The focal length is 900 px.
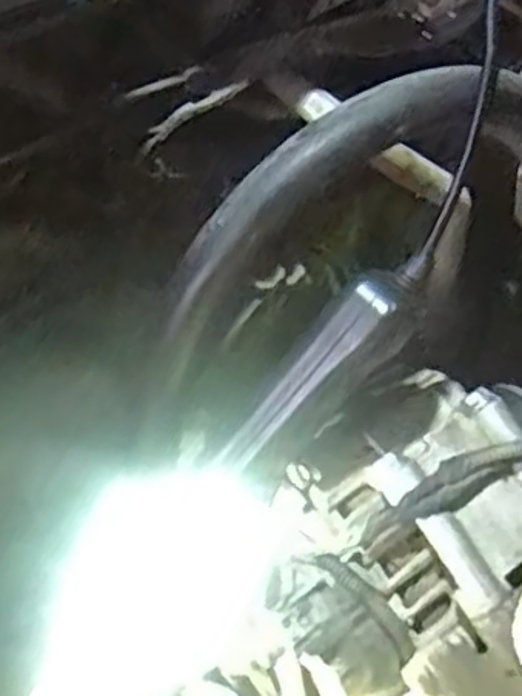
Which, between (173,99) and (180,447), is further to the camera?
(180,447)

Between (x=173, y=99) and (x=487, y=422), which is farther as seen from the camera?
(x=487, y=422)

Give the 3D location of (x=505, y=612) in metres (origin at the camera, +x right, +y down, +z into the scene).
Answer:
(0.104, 0.110, 0.403)

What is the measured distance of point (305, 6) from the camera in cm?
34.8

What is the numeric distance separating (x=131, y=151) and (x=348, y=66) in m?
0.104

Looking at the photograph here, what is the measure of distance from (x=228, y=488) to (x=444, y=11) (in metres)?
0.260

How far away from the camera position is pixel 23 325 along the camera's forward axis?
43.0cm

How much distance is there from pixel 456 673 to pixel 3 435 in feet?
0.800

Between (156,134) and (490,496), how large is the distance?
8.79 inches

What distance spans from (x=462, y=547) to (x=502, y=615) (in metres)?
0.031

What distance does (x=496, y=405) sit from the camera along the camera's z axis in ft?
1.437

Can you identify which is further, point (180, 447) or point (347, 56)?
point (180, 447)

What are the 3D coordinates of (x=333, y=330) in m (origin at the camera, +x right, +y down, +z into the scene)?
(0.030, -0.008, 0.383)

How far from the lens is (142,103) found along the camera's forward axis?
0.346m

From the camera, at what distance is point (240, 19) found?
0.352 m

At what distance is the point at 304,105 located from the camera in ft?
1.245

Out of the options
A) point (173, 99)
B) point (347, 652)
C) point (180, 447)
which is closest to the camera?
point (173, 99)

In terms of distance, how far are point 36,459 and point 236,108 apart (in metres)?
0.229

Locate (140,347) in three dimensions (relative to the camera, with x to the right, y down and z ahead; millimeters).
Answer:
(-63, -1, 481)

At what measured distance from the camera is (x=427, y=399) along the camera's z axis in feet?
1.559

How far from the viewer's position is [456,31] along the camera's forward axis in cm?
41.8

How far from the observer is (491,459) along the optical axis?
1.358 feet

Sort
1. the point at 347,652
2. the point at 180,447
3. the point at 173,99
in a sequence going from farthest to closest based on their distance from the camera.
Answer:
the point at 180,447, the point at 347,652, the point at 173,99
